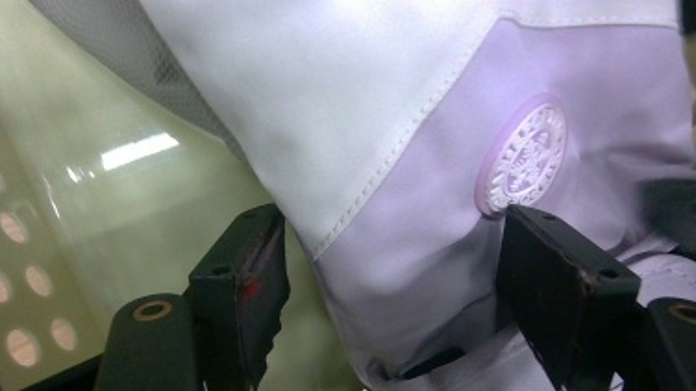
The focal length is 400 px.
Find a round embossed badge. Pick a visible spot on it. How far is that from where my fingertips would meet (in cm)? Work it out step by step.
Where the fingertips would meet: at (391, 249), depth ≈ 11.4 cm
Round embossed badge: at (522, 162), depth ≈ 8.4 cm
Forward = object depth − fingertip depth = 8.4 − 11.4 = -3.0 cm
Right of the fingertips ≈ 2.5 cm
Down from the fingertips ≈ -2.0 cm
Total distance = √(forward² + right² + down²) = √((-3.0)² + 2.5² + (-2.0)²) = 4.4 cm
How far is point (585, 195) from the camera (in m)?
0.096
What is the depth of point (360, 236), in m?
0.074
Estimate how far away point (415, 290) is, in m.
0.082
